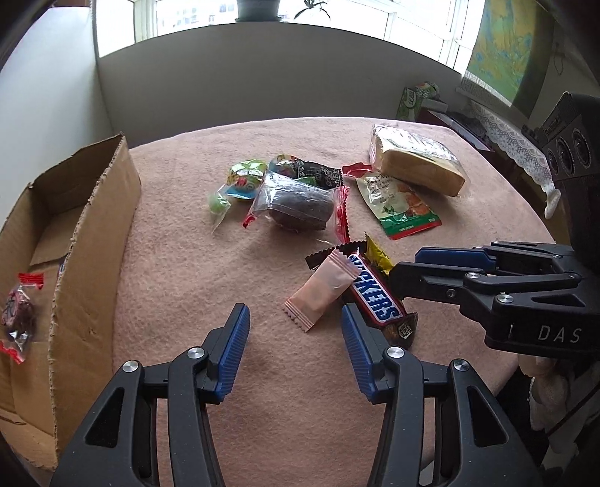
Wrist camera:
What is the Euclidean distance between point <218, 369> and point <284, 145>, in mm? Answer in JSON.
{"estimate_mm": 251}
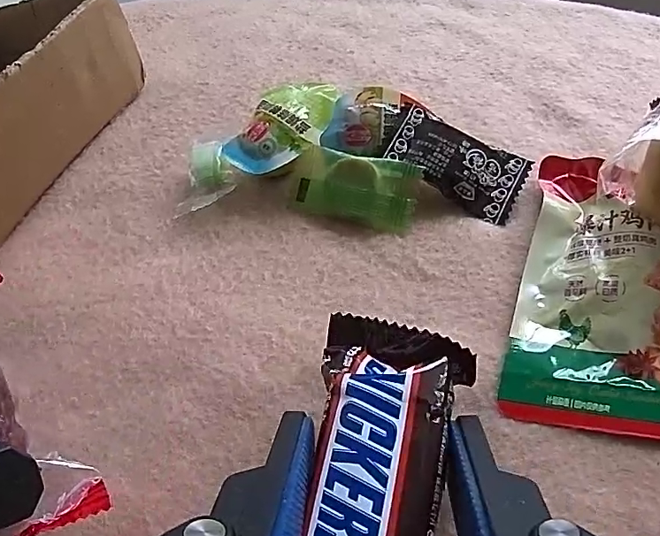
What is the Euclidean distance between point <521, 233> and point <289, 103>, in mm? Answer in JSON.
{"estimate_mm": 100}
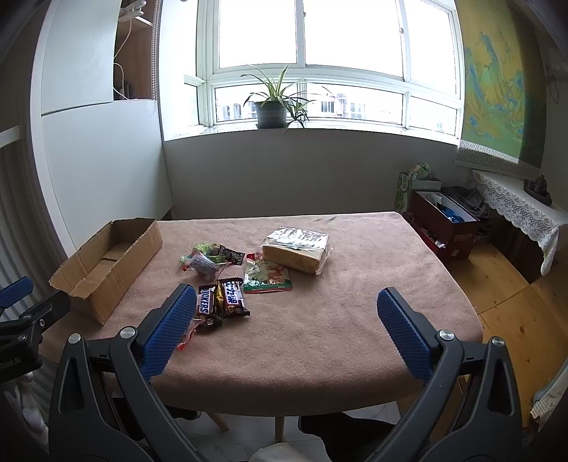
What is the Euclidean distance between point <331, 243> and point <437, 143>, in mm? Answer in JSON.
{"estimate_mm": 916}
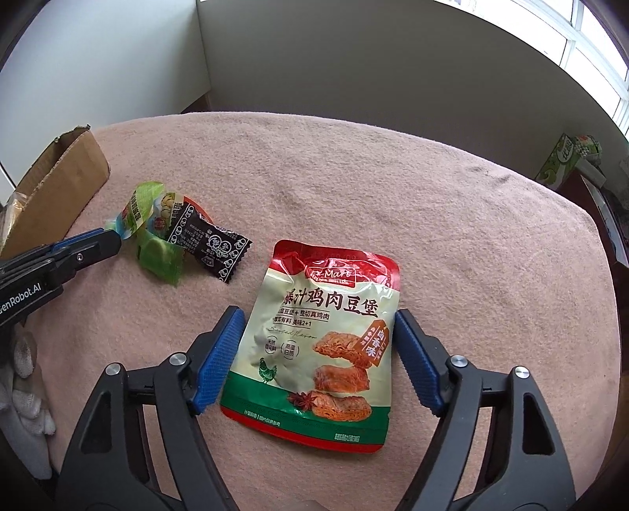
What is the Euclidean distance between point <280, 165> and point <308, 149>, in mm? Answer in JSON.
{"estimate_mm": 29}
